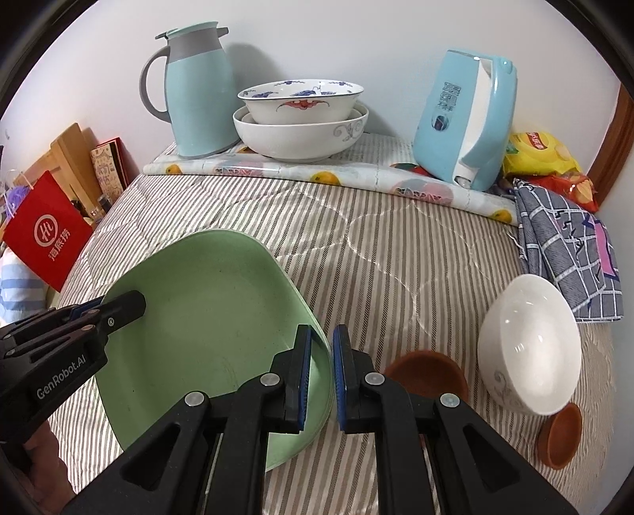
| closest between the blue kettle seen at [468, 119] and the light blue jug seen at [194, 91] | blue kettle |
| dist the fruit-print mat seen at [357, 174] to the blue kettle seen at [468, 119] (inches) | 6.6 |
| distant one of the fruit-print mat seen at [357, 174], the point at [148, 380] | fruit-print mat seen at [357, 174] |
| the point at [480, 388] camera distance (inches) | 6.4 |
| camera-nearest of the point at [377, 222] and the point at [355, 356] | point at [355, 356] |
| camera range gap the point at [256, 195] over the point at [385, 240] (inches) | 1.6 |
